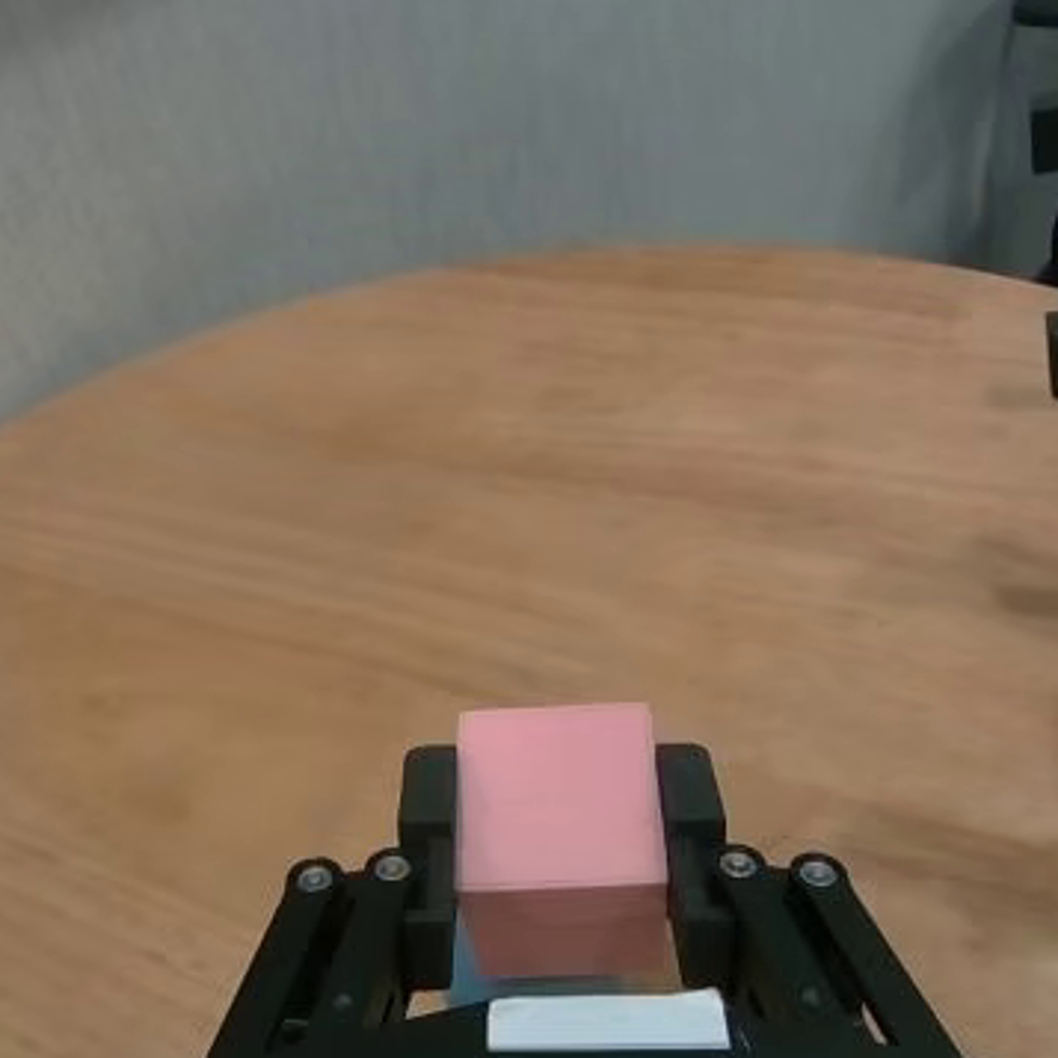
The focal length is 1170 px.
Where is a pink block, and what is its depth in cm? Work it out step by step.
Location: (561, 810)
Edge pixels: (561, 709), (561, 973)
Apparent size = 973 - 709 = 264 px
Real size ≈ 3.9 cm
Distance from the camera = focal length × real size / apparent size = 1170 × 3.9 / 264 = 17.3 cm
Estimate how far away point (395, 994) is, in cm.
13.5
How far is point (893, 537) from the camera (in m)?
0.326
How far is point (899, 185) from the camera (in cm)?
110.5
